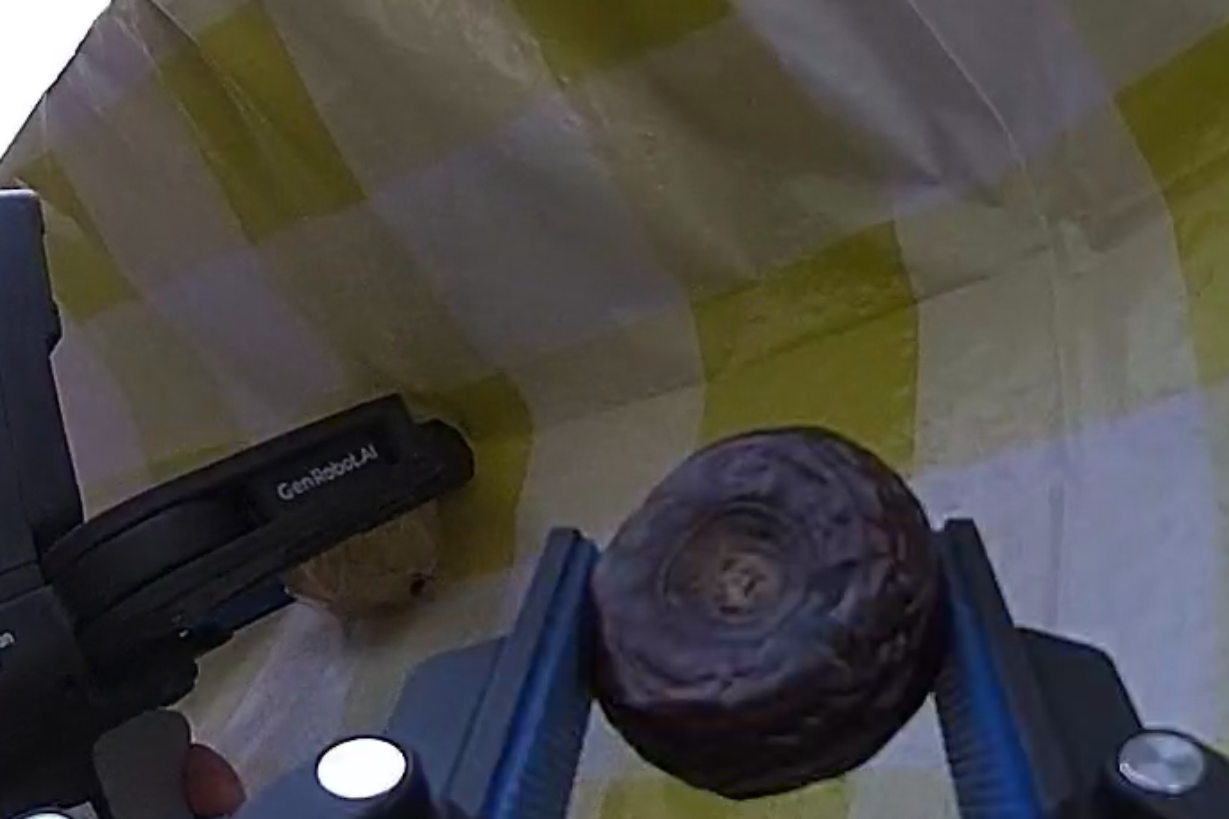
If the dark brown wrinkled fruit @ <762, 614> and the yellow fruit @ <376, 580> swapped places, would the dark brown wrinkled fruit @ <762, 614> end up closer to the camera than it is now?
no

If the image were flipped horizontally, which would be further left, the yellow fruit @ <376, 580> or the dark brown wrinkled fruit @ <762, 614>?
the dark brown wrinkled fruit

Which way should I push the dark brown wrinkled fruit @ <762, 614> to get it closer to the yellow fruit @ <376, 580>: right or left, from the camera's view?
left

